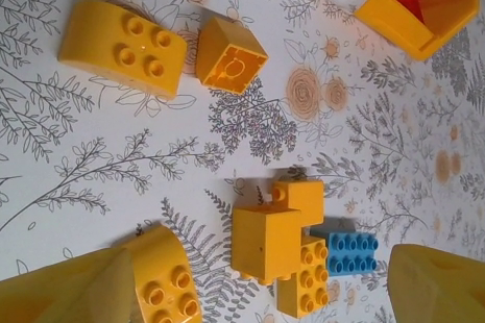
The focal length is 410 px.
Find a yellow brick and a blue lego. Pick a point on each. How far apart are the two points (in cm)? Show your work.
Yellow brick: at (110, 42), depth ≈ 19.2 cm
Blue lego: at (350, 249), depth ≈ 30.8 cm
Offset in the image plane ≈ 19.7 cm
Depth offset = 30.8 - 19.2 = 11.6 cm
Total distance = sqrt(offset in the image plane^2 + depth offset^2) = sqrt(19.7^2 + 11.6^2) = 22.9 cm
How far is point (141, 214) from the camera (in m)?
0.22
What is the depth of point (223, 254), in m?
0.26
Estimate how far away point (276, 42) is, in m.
0.30
